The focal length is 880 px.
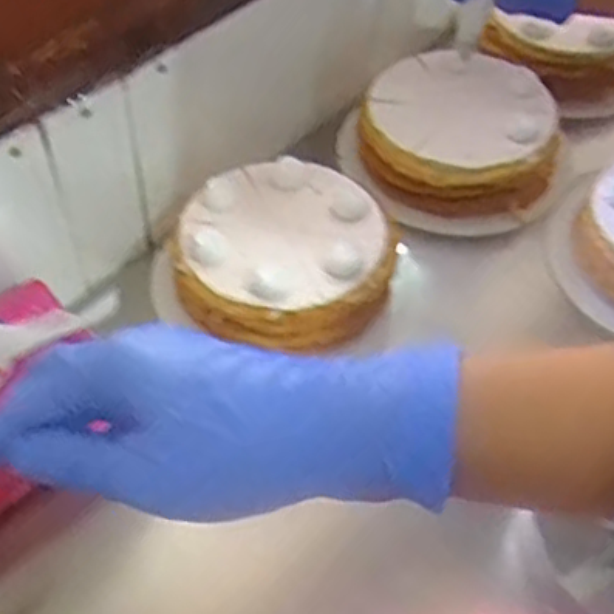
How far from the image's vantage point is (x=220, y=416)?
0.25 meters

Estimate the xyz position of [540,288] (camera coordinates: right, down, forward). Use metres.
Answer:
(0.191, -0.015, 0.731)

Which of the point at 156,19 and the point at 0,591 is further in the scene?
the point at 156,19

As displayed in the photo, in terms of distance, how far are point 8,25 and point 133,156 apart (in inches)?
5.94

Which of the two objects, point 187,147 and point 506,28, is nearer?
point 187,147

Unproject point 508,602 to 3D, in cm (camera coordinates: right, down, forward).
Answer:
(12.2, 18.0, 53.2)

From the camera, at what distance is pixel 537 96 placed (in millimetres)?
780

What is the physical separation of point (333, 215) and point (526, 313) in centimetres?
18.3

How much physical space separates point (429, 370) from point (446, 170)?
52.0cm

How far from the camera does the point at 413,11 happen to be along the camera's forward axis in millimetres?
873

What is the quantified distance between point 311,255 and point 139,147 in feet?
0.52

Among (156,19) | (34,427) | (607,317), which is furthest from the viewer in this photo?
(607,317)

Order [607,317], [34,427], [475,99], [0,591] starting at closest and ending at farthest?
[34,427] < [0,591] < [607,317] < [475,99]

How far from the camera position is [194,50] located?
678 mm

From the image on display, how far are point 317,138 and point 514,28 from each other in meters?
0.21

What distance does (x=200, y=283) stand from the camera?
0.66m

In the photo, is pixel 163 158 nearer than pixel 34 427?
No

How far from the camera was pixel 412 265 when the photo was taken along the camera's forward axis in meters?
0.78

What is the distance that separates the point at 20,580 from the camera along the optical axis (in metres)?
0.54

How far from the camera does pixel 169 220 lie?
0.75 m

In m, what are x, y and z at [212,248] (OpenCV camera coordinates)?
(-0.071, -0.044, 0.665)

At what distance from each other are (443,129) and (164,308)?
0.29 metres

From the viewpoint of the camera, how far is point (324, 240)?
27.00 inches
